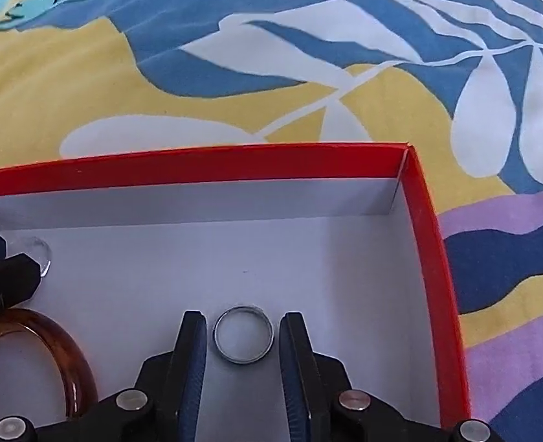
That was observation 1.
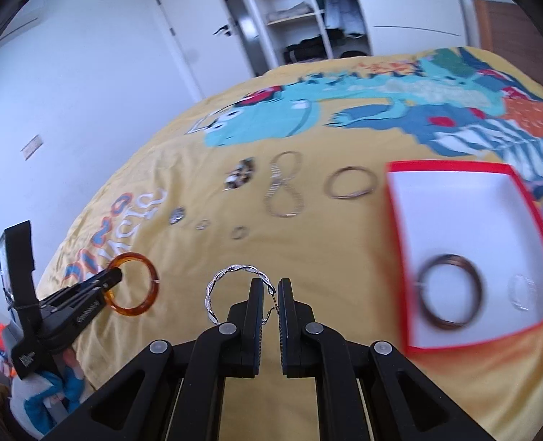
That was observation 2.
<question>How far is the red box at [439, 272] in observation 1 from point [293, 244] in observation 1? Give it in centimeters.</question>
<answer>5.7 centimetres</answer>
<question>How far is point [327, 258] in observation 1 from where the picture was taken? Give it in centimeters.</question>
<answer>14.2 centimetres</answer>
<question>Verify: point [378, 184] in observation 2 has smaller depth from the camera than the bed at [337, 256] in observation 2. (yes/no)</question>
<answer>No</answer>
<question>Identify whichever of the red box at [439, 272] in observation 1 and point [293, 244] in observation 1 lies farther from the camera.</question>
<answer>Point [293, 244] in observation 1</answer>
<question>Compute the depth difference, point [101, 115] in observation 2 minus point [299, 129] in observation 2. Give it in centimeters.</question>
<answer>78.2 centimetres</answer>
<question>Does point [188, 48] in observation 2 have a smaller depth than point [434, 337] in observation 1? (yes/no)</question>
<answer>No</answer>
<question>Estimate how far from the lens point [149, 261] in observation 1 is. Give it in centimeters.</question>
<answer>14.4 centimetres</answer>
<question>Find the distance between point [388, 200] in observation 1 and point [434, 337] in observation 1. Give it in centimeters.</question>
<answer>5.3 centimetres</answer>
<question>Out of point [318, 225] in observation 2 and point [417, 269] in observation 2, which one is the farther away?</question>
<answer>Point [318, 225] in observation 2</answer>
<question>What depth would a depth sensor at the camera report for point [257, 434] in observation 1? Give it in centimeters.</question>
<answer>11.4 centimetres</answer>
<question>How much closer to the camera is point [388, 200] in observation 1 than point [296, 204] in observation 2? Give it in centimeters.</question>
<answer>15.4 centimetres</answer>
